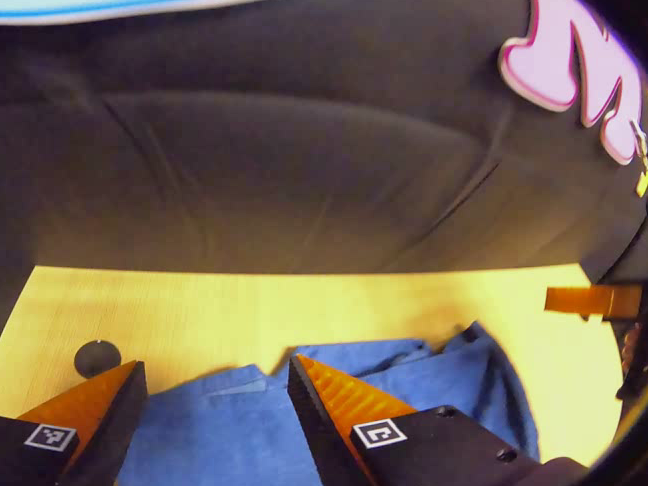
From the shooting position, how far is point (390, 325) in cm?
43.9

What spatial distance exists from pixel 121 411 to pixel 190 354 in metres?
0.274

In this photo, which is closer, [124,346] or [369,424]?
[369,424]

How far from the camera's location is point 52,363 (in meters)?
0.260

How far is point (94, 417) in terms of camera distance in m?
0.069

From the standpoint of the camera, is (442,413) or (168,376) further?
(168,376)

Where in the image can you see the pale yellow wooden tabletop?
[214, 312]

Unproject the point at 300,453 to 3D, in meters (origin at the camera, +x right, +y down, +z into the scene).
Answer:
(-0.003, 0.262, 0.286)

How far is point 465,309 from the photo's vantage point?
50.2 centimetres

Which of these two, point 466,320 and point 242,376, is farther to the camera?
point 466,320

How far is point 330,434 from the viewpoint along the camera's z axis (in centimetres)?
9.0

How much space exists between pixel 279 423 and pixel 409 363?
7.53 inches

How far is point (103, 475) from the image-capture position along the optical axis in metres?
0.055

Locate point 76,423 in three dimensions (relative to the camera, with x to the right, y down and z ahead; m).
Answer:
(-0.070, 0.066, 0.062)

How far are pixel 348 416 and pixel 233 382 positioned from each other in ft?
0.910

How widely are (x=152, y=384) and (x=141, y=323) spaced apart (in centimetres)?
9.1

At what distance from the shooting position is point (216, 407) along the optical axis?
0.980 ft

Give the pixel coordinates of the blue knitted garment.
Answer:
(224, 472)

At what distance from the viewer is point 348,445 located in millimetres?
78
